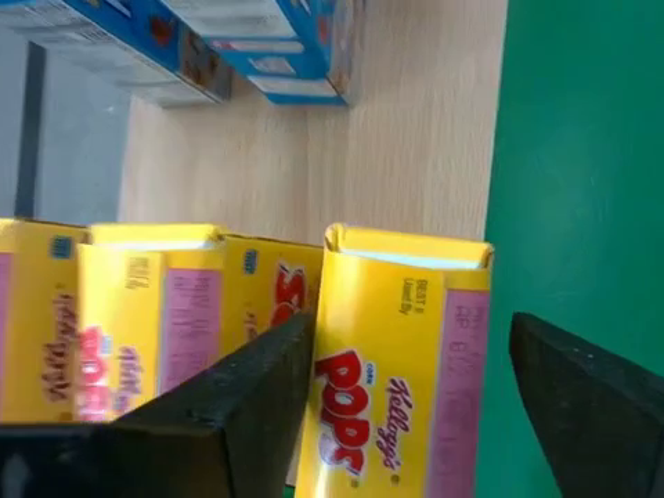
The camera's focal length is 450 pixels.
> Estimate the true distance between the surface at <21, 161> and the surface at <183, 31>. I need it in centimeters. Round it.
~163 cm
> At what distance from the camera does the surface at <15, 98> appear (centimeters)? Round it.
~154 cm
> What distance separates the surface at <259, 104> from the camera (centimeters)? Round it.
~24 cm
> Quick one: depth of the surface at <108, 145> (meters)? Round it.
~1.46 m
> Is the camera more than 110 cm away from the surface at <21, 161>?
Yes
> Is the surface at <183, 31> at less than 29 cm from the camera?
Yes
